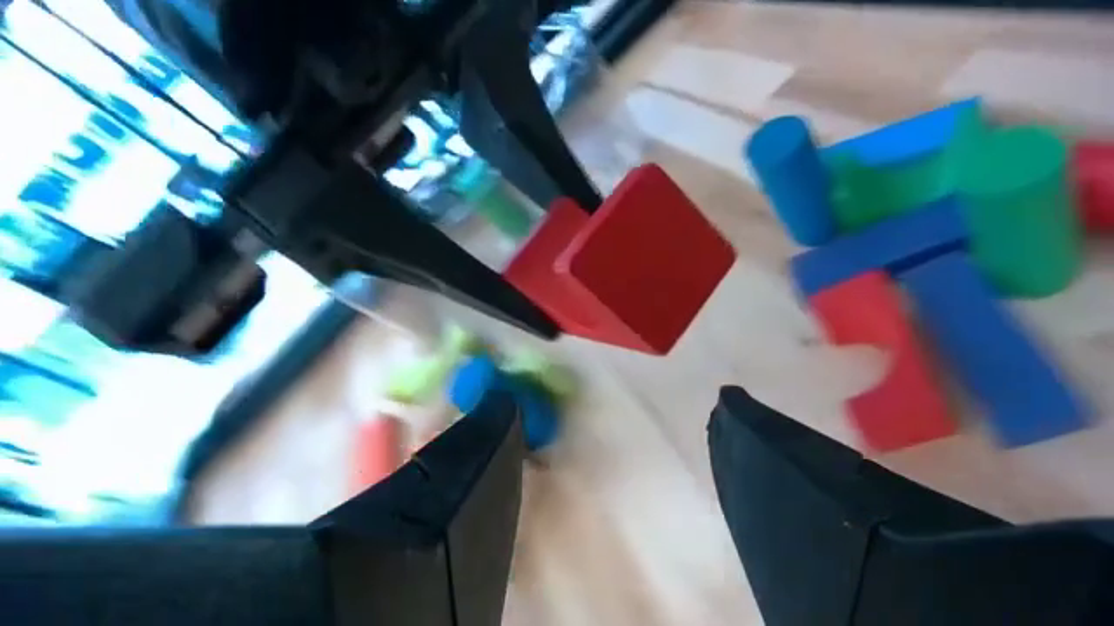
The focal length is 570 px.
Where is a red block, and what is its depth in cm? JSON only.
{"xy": [902, 418], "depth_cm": 19.1}
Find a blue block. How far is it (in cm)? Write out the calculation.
Position in the image: (1003, 371)
Opposite edges: (917, 268), (1054, 435)
Size in the image = √((1054 − 917)² + (435 − 268)²) = 216 px
Actual size ≈ 7.5 cm
Depth = focal length × actual size / size in the image = 570 × 7.5 / 216 = 19.8 cm
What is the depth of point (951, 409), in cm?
19.8
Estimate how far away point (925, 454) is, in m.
0.200
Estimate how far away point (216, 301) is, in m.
0.163
